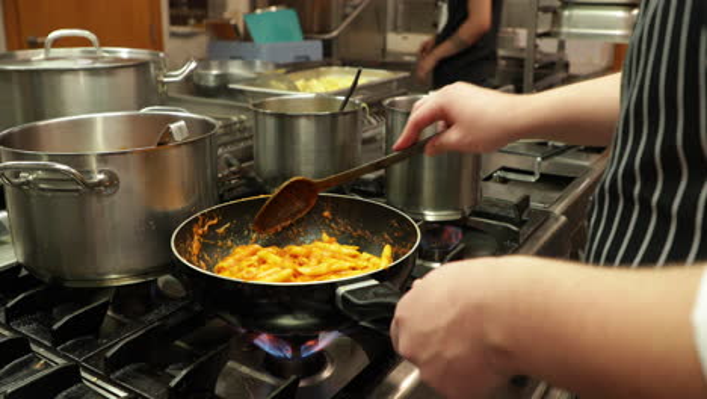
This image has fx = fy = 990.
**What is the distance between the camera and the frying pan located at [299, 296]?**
Along the camera's viewing axis, the frying pan located at [299, 296] is 1.095 m out.

